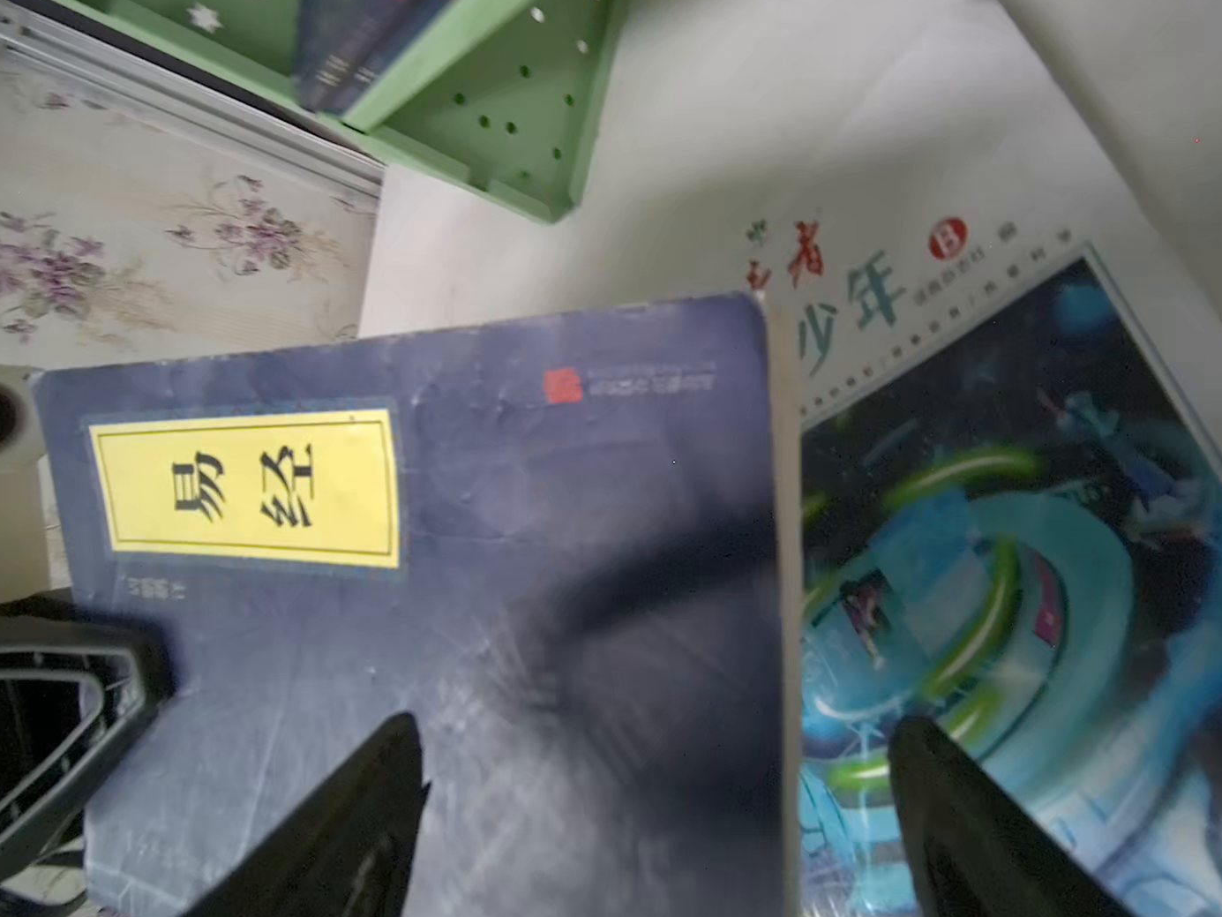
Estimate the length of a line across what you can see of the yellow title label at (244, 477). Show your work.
Real size ≈ 2.9 cm
Endpoints: (241, 416), (249, 557)
Size in pixels = √((249 − 241)² + (557 − 416)²) = 141 px
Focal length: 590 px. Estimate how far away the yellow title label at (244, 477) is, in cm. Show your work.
Distance = focal length × real size ÷ size in pixels = 590 × 2.9 ÷ 141 = 12.1 cm
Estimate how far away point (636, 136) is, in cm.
31.1
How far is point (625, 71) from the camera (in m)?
0.33
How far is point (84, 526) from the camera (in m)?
0.15
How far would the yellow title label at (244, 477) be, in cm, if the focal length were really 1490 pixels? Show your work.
Distance = focal length × real size ÷ size in pixels = 1490 × 2.9 ÷ 141 = 30.6 cm
